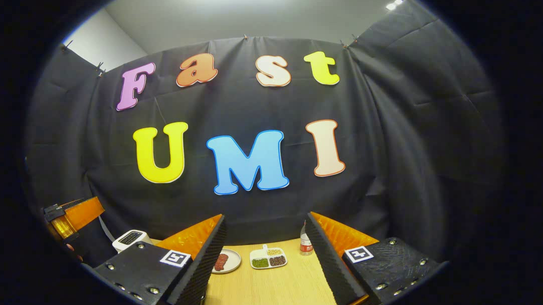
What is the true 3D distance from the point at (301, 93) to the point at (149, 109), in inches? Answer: 29.6 inches
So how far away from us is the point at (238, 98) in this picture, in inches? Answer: 26.2 inches
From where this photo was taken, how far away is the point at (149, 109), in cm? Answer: 59.5 centimeters
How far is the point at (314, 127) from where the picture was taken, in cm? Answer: 71.4 centimeters
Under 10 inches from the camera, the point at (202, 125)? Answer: no
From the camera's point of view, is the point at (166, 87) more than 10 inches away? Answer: yes
